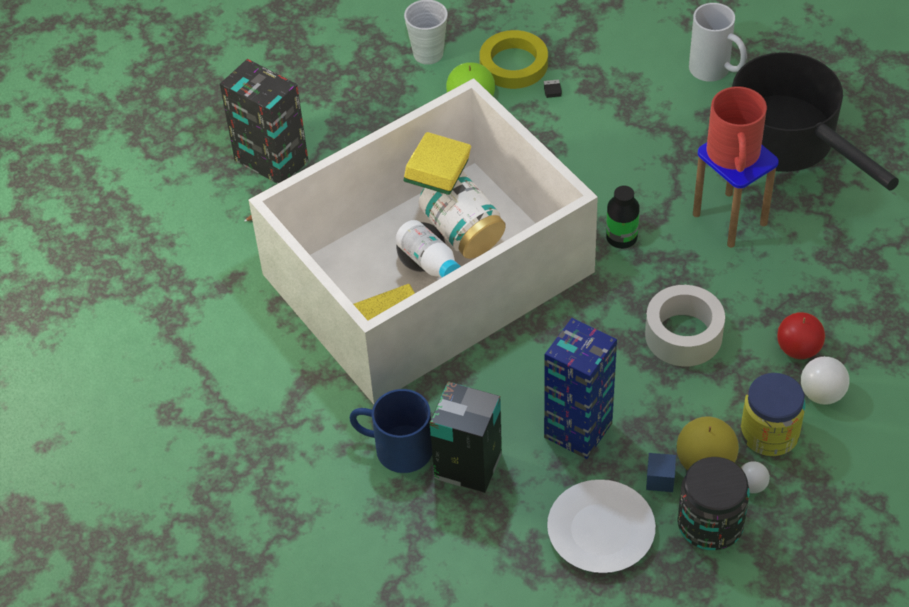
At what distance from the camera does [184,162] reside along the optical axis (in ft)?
9.439

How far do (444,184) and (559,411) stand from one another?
1.267ft

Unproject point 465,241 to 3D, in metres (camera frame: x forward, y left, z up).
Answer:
(2.634, -0.016, 0.091)

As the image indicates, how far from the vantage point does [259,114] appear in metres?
2.728

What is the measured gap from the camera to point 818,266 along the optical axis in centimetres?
270.0

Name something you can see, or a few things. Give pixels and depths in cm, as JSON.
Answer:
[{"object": "mug", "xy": [399, 430], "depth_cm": 254.0}, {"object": "cube", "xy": [660, 472], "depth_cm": 244.3}]

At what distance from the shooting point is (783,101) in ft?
9.531

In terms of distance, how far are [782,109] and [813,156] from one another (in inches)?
5.01

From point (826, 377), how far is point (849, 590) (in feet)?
0.995

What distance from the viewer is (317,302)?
2.558 meters

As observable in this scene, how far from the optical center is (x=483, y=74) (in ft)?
9.447

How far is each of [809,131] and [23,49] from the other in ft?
4.314

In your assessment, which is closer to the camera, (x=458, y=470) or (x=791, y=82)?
(x=458, y=470)

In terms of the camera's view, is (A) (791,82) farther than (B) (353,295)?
Yes

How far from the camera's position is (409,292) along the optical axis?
2649mm

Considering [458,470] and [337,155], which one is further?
[337,155]

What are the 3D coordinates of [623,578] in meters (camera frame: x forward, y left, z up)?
(2.387, -0.223, -0.363)

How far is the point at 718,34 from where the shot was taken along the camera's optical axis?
9.394 ft
